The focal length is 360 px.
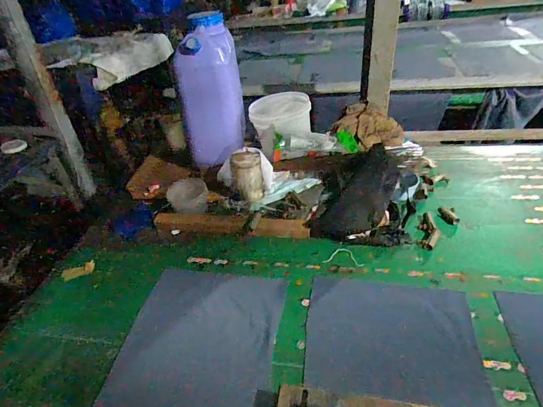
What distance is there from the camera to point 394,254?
0.88 metres

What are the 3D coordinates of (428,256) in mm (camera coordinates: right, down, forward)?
(381, 129, 874)

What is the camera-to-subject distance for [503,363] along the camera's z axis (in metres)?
0.63

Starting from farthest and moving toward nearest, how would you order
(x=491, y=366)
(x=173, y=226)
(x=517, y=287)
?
1. (x=173, y=226)
2. (x=517, y=287)
3. (x=491, y=366)

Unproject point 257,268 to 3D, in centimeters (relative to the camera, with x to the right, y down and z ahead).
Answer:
(-3.6, 15.9, 87.9)

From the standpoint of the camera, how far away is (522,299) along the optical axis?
0.75 m

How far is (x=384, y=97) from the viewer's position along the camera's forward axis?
1.29 m

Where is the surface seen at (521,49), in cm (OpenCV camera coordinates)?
(150.7, -93.2, 217.7)

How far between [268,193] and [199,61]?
1.478 feet

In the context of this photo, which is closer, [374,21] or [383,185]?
[383,185]

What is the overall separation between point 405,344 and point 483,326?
0.16m

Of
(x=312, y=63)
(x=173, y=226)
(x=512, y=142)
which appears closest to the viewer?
(x=173, y=226)

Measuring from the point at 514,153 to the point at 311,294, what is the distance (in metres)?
0.97

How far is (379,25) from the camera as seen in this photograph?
1.21 metres

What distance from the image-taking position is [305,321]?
2.437 ft

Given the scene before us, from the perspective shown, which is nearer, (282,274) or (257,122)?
(282,274)

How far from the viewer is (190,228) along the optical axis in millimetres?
1009

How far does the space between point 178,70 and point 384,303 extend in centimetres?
86.1

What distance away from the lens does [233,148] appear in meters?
1.25

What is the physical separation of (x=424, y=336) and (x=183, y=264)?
569mm

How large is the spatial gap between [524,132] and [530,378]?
107.4 cm

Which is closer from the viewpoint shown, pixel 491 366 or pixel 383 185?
pixel 491 366

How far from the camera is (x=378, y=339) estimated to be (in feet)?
2.29
